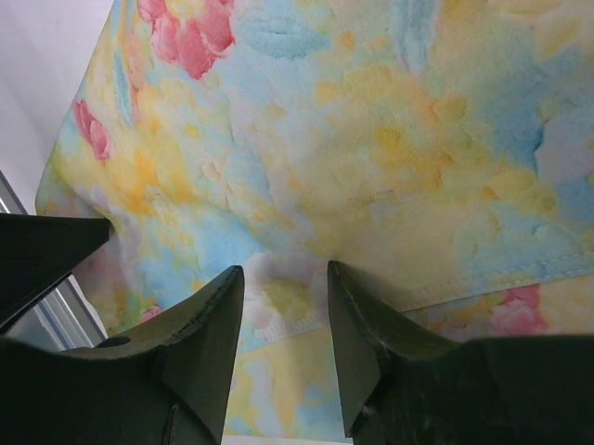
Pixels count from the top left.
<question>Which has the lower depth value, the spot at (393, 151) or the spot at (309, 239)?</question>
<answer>spot at (393, 151)</answer>
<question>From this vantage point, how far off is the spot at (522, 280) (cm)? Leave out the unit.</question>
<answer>10.0</answer>
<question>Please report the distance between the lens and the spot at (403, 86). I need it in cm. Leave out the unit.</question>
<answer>9.8</answer>
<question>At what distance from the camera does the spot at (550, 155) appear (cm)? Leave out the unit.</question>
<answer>8.9</answer>
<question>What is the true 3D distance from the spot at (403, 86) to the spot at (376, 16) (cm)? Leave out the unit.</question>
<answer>1.9</answer>
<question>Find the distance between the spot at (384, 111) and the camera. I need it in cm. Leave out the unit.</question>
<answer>10.2</answer>
